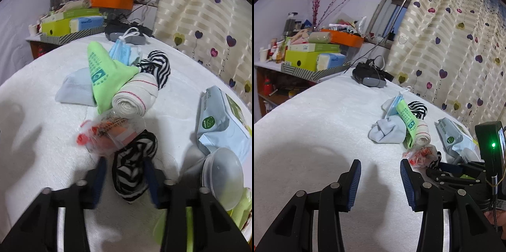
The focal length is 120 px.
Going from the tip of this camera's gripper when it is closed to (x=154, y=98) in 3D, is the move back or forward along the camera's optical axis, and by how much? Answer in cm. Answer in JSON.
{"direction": "forward", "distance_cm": 3.1}

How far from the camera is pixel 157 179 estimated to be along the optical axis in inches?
3.17

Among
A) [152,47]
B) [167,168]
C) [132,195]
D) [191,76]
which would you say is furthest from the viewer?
[152,47]

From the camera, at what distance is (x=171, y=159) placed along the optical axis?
0.474 ft

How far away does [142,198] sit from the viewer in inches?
4.48

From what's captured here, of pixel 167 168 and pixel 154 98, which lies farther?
pixel 154 98

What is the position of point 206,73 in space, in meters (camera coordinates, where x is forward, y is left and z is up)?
(0.332, -0.293, 0.193)

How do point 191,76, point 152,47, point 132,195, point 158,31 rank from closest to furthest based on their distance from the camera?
1. point 132,195
2. point 191,76
3. point 152,47
4. point 158,31

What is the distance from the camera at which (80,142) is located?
0.124 m

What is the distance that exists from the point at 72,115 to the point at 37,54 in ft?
3.385

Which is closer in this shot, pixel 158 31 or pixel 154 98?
pixel 154 98

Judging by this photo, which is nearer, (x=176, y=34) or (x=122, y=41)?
(x=122, y=41)

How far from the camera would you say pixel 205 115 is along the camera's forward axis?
6.53 inches

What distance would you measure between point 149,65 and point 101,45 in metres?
0.084

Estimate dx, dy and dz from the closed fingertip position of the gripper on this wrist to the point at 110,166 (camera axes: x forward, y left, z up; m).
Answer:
(0.000, 0.016, -0.004)

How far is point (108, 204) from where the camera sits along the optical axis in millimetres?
105

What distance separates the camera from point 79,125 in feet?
0.491

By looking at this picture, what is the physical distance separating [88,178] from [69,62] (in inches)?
10.26

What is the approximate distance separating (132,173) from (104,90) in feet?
0.316

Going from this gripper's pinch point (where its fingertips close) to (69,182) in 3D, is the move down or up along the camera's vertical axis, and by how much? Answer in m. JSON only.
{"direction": "down", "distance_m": 0.021}

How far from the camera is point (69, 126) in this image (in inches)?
5.77

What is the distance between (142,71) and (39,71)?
23.5cm

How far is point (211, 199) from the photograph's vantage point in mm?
53

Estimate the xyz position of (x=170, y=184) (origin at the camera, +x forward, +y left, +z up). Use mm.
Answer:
(73, -31, -41)

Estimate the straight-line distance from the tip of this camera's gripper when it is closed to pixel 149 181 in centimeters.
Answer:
4.5

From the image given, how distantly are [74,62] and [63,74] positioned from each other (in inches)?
1.93

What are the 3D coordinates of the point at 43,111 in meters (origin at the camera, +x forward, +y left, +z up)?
(0.151, 0.128, 0.024)
